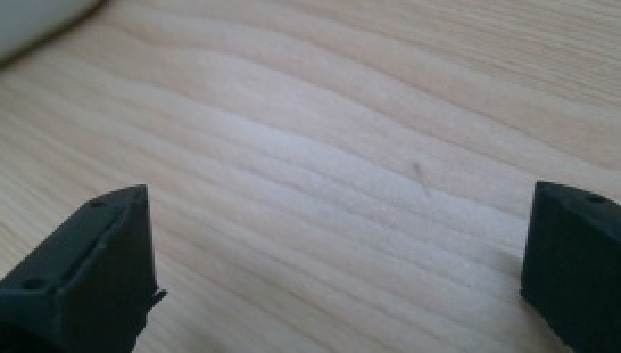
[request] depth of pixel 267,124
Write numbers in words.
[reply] Fourteen centimetres
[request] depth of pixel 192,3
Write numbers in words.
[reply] Seventeen centimetres
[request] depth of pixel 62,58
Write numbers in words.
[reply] Sixteen centimetres
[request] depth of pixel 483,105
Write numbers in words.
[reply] Thirteen centimetres
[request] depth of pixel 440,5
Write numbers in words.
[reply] Fifteen centimetres
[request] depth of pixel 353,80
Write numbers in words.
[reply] Fourteen centimetres
